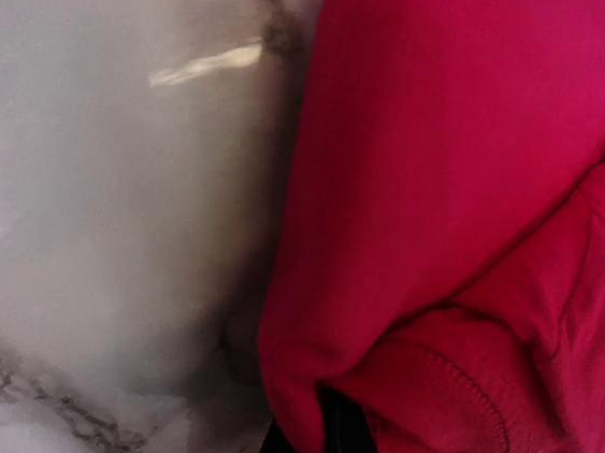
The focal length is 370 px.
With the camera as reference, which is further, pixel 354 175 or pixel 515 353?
pixel 515 353

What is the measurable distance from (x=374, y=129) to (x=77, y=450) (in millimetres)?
96

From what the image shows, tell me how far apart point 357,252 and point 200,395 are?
4.9 cm

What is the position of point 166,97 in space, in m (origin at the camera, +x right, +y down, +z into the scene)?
(-0.020, -0.019, 0.049)

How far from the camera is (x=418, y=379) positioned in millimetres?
77

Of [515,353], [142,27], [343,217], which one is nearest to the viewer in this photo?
[142,27]

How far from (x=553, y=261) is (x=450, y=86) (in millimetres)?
72

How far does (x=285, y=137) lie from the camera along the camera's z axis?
62 mm

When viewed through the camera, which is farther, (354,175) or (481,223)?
(481,223)

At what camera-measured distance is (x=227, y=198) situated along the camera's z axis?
0.201ft

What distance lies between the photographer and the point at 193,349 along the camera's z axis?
0.232ft

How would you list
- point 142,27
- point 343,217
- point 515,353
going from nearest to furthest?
point 142,27, point 343,217, point 515,353

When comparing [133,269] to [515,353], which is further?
[515,353]

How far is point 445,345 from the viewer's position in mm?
82

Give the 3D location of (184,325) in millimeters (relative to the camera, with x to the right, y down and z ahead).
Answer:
(-23, 19, 67)

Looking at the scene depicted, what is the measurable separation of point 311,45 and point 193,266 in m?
0.04

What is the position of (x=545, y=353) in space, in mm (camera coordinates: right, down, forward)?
(69, 37, 86)

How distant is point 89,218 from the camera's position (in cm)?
5.0

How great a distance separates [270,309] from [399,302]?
0.03 metres

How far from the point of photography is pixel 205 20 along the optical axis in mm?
47

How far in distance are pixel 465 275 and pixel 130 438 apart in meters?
0.10

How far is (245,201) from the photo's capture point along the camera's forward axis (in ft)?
0.21

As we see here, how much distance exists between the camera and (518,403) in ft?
0.27
